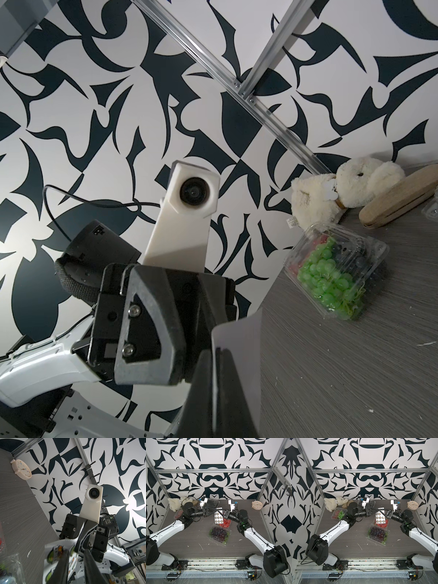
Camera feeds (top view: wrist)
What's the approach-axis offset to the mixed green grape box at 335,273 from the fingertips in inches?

11.7 inches

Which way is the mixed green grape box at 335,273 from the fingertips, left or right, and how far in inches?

right: 8.2 inches

